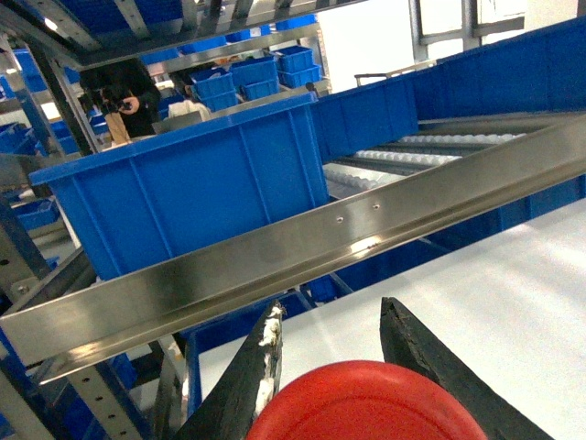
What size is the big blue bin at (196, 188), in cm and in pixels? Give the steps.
Physical size ≈ 31.2 cm
Edges: (72, 225), (318, 152)
Size in pixels = √((318 − 72)² + (225 − 152)²) = 257 px
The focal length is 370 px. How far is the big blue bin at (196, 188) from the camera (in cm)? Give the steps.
Distance = focal length × physical size ÷ size in pixels = 370 × 31.2 ÷ 257 = 44.9 cm
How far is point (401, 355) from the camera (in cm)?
8.3
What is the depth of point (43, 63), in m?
0.919
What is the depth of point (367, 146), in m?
1.000
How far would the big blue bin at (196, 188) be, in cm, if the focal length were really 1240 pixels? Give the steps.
Distance = focal length × physical size ÷ size in pixels = 1240 × 31.2 ÷ 257 = 150.5 cm
